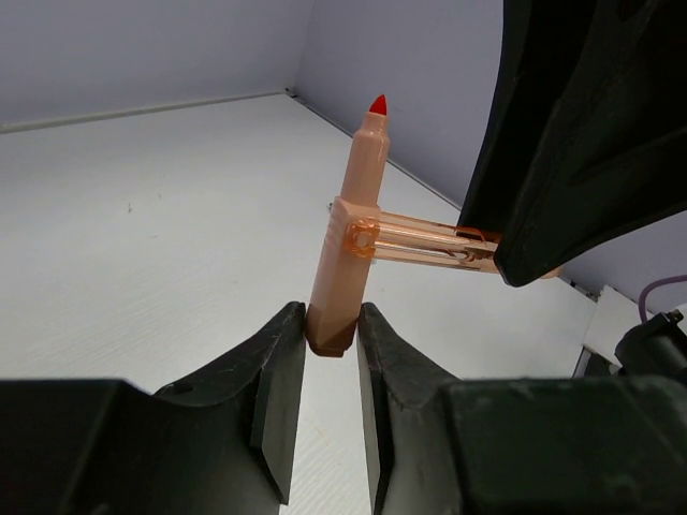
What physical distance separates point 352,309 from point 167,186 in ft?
1.562

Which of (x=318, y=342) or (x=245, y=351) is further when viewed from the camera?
(x=318, y=342)

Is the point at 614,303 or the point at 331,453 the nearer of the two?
the point at 331,453

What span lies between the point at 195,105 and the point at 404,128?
1.241 feet

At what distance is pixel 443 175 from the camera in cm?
78.6

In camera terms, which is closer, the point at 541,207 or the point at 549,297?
the point at 541,207

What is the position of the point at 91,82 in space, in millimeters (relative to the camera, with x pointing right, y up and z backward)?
(-361, 257, -588)

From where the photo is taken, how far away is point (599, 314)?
623 mm

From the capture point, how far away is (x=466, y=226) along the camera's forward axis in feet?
0.492

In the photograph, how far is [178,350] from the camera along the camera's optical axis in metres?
0.372

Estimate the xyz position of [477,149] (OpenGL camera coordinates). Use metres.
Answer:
(0.228, 0.199, -0.731)

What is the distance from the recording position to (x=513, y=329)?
0.541m

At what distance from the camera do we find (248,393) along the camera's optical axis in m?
0.071

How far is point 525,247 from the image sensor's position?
0.126 metres

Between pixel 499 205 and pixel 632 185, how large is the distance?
0.131 feet

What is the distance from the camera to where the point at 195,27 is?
65.8 cm

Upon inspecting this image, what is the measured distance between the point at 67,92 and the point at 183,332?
1.384ft

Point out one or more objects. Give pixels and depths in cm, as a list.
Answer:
- orange pen (340, 289): 12.3 cm
